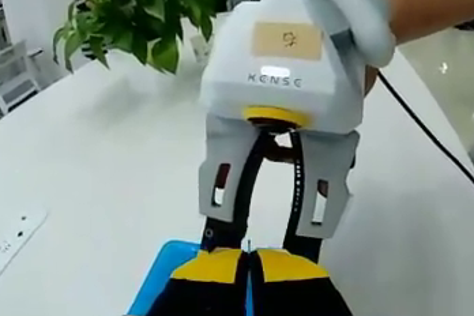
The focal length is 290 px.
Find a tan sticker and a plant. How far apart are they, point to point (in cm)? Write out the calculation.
Tan sticker: at (275, 40), depth ≈ 10.1 cm
Plant: at (130, 15), depth ≈ 50.5 cm
Gap across the image ≈ 29.6 cm
Depth gap = 50.5 − 10.1 = 40.4 cm
Total distance = √(gap across the image² + depth gap²) = √(29.6² + 40.4²) = 50.1 cm
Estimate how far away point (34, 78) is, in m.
2.136
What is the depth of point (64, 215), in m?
0.318
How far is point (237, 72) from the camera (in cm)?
10.1
